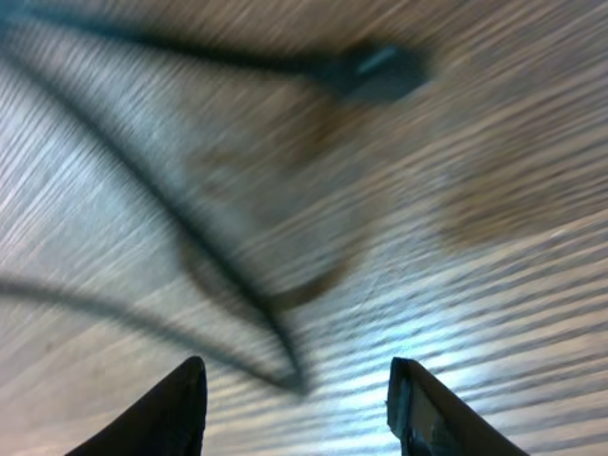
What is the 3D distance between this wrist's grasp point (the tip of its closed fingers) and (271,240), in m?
0.053

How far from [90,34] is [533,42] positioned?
133 millimetres

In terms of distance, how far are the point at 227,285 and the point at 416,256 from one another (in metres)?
0.072

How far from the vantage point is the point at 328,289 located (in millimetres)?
134

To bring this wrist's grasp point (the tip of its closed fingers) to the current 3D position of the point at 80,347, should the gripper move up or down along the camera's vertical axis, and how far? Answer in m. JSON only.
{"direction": "down", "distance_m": 0.030}

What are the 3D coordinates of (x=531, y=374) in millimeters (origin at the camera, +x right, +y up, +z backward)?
(64, -41, -115)

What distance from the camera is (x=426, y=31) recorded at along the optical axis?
0.094 metres

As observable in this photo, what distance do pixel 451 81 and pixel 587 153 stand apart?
0.034m

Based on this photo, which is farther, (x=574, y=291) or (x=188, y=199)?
(x=188, y=199)

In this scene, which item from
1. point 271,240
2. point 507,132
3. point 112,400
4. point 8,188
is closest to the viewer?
point 507,132

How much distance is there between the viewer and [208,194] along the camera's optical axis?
0.462 ft

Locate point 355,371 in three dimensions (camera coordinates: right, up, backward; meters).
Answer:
(0.018, -0.050, -0.143)

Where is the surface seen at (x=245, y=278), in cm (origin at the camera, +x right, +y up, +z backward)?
(-2.1, -1.8, -14.8)

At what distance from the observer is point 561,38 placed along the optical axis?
0.084 metres

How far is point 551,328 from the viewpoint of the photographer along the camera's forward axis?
108mm

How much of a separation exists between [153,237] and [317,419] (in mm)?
96

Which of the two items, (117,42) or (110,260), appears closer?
(117,42)

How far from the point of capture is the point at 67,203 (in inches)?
6.97

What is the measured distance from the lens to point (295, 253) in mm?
135

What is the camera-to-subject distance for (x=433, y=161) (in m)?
0.105

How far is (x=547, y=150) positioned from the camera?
0.093 m

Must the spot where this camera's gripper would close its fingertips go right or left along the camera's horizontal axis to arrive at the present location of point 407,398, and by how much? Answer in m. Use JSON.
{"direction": "right", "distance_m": 0.021}

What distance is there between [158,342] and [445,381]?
0.125 meters

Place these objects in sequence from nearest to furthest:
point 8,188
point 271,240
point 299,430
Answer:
point 271,240 < point 299,430 < point 8,188

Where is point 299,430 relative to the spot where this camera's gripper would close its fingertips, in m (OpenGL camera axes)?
(-0.001, -0.048, -0.073)

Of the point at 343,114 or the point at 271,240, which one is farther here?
the point at 271,240

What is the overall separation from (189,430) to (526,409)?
98 mm
